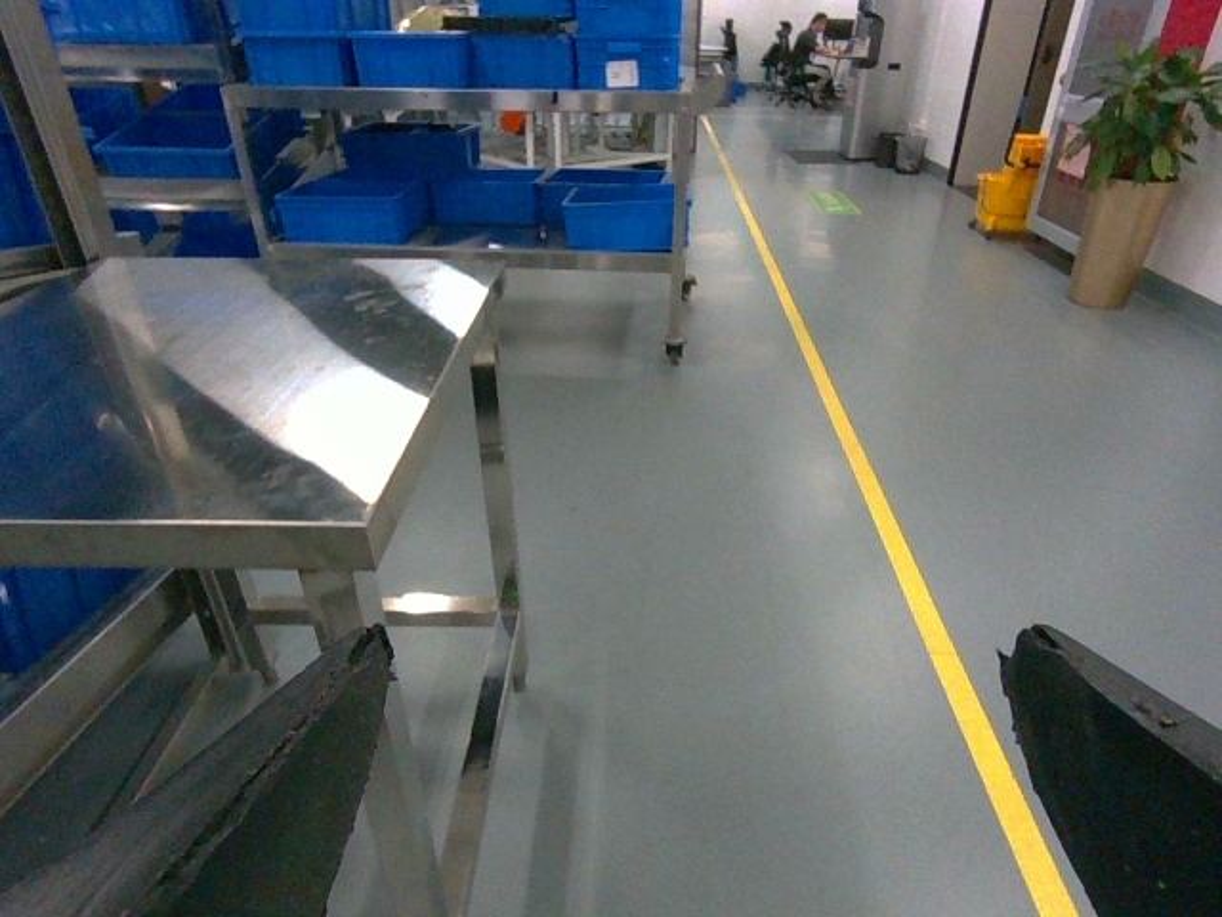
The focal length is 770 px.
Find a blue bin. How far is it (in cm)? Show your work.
Pixel: (545, 52)
Edges: (472, 60), (573, 62)
Size in pixels = √((573 - 472)² + (62 - 60)²) = 101 px
True size ≈ 32.3 cm
Distance from the camera = focal length × true size / size in pixels = 770 × 32.3 / 101 = 246.2 cm
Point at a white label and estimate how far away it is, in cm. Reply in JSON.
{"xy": [621, 71], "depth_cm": 242.8}
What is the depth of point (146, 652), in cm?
120.1
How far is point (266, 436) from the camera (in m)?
0.592
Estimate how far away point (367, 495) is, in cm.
51.7
